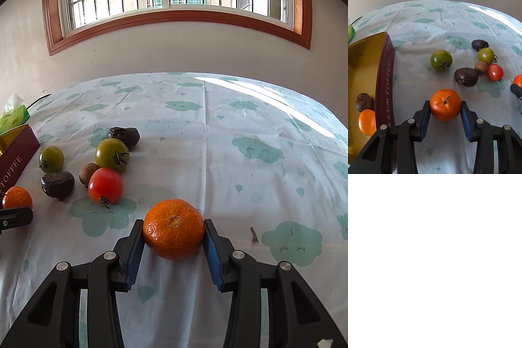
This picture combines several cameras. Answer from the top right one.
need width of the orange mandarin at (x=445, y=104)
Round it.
4 cm
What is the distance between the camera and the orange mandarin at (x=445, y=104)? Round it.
10 cm
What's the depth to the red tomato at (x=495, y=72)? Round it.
15 cm
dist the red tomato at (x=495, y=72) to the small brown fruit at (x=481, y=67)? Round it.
3 cm
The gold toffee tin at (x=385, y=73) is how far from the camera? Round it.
12 cm
